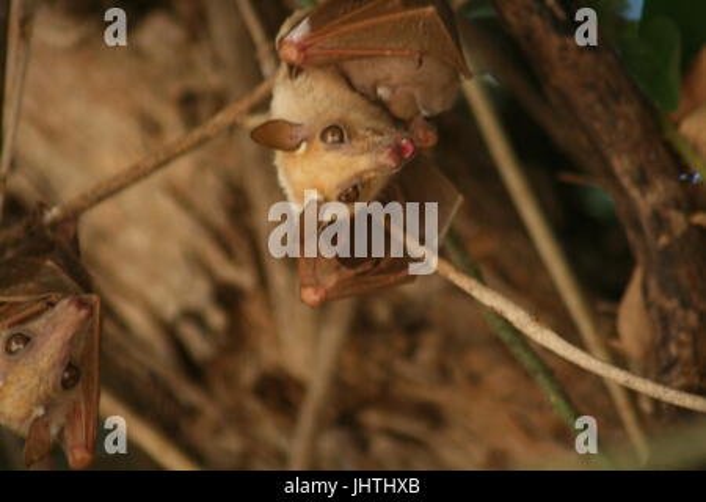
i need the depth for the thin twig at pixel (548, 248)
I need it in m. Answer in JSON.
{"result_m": 0.648}
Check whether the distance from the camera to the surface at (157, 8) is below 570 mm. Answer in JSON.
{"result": false}
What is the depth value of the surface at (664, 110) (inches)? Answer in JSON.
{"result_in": 22.5}
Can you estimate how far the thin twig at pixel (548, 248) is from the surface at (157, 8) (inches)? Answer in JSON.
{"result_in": 11.1}
